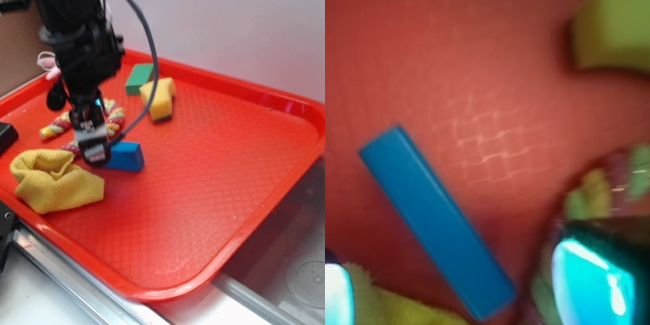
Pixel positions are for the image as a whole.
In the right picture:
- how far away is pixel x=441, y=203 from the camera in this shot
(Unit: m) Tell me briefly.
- 0.094 m.
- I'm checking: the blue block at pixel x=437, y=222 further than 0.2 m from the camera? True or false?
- false
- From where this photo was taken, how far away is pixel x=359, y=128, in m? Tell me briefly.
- Estimated at 0.100 m.
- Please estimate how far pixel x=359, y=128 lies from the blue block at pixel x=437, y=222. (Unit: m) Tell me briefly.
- About 0.047 m.
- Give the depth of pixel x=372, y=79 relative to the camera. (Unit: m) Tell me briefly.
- Approximately 0.102 m.
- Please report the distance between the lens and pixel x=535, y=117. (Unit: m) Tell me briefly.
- I'd estimate 0.112 m.
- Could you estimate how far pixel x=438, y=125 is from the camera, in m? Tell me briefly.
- I'd estimate 0.105 m.
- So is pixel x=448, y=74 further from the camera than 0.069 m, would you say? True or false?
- true
